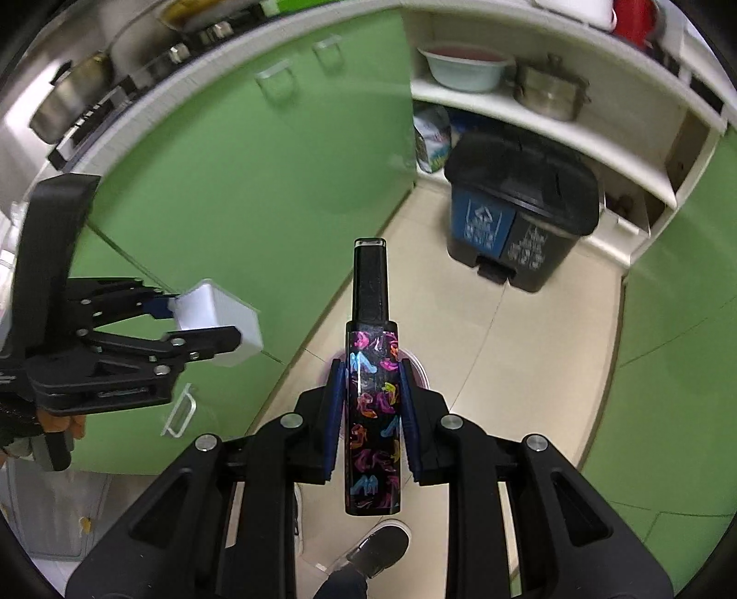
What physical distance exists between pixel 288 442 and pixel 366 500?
0.044 meters

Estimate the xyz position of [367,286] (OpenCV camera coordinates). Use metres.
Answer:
(0.000, -0.006, 0.133)

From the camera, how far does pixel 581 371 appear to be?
672mm

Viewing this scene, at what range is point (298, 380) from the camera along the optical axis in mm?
814

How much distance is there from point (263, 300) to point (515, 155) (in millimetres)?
712

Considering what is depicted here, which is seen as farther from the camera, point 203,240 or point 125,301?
point 203,240

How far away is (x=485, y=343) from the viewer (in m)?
0.775

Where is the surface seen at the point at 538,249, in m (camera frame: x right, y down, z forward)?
(0.442, -0.127, 0.634)

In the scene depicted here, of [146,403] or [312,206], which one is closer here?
[146,403]

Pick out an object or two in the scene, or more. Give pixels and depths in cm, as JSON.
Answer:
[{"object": "bag", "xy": [430, 138], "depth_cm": 86.6}, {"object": "slim black box", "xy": [372, 406], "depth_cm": 10.2}, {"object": "cup", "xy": [216, 322], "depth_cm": 16.6}, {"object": "pedal bin", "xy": [520, 207], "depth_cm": 54.3}, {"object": "open shelf", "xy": [527, 115], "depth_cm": 60.4}]

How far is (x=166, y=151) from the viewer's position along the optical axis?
0.835 ft

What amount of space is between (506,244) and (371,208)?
1.340ft

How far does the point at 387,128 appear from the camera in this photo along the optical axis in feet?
2.259

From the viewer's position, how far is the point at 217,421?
57.4 cm

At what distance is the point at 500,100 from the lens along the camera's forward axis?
64.9 cm

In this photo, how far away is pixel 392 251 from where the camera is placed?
3.167ft

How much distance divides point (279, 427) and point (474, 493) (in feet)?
0.183

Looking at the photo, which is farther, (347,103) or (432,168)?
(432,168)
